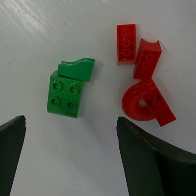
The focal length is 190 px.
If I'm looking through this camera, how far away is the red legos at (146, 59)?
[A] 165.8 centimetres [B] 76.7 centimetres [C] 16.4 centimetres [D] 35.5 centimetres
C
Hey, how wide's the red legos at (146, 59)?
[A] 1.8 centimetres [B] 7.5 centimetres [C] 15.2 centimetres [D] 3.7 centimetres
A
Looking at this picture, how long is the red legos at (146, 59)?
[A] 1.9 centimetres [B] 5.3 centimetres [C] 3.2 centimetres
C
